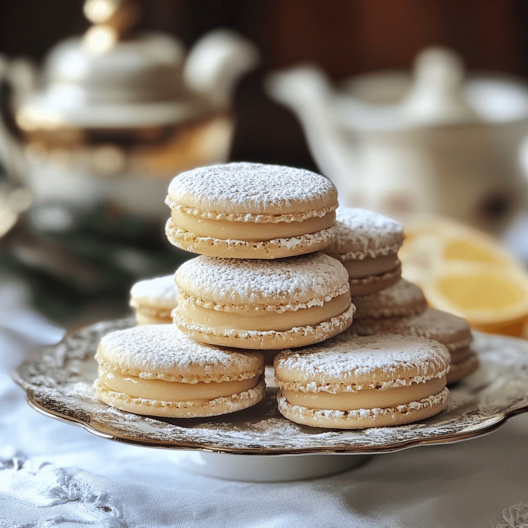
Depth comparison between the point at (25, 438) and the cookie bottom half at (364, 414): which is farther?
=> The point at (25, 438), it's more distant.
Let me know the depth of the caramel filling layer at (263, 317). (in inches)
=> That's 14.5 inches.
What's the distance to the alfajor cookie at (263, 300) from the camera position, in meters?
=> I'd say 0.365 meters.
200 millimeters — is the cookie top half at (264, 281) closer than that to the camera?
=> Nope.
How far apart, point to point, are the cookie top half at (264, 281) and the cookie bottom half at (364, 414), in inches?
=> roughly 2.1 inches
